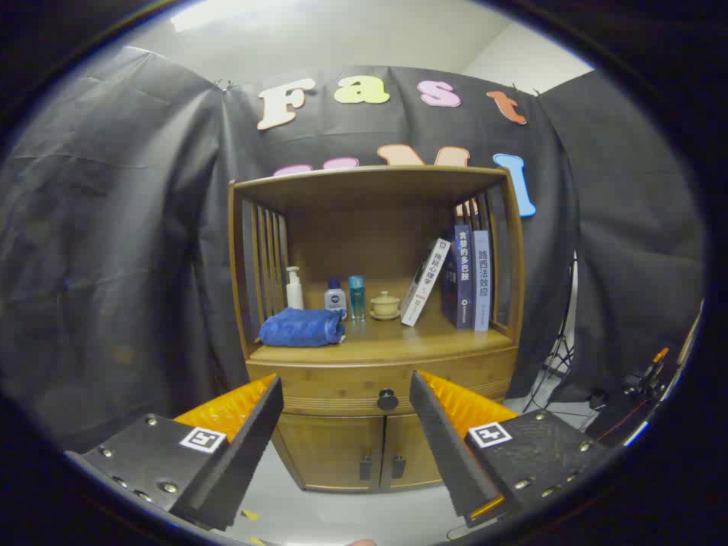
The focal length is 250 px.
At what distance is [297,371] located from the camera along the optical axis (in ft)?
1.40

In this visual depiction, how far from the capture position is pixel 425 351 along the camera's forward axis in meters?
0.46

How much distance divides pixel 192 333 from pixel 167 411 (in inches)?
14.16

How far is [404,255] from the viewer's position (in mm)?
865

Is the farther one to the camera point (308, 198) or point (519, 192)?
point (519, 192)

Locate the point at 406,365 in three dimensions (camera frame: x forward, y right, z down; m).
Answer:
(0.424, 0.080, 0.193)

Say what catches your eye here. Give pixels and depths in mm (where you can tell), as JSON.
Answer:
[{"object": "clamp", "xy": [649, 371]}, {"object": "closed drawer", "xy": [380, 383], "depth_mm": 429}, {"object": "lidded cup", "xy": [385, 305], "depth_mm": 706}, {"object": "wooden cabinet", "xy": [380, 425], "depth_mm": 450}, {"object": "folded blue towel", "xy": [302, 327], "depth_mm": 505}]

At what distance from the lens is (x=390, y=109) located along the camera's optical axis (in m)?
0.89

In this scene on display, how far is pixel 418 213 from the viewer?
0.85 meters

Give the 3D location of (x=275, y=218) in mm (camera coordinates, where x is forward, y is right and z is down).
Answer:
(691, -260, -190)

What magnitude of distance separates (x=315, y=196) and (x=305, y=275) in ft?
1.19

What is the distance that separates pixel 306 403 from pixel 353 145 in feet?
3.45

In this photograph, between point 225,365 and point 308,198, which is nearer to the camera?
point 308,198

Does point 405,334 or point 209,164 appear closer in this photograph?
point 405,334

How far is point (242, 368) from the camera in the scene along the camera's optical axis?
0.84 meters

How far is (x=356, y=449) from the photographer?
0.46m

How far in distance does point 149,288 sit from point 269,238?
1.392 feet

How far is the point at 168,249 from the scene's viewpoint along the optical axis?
0.63 metres
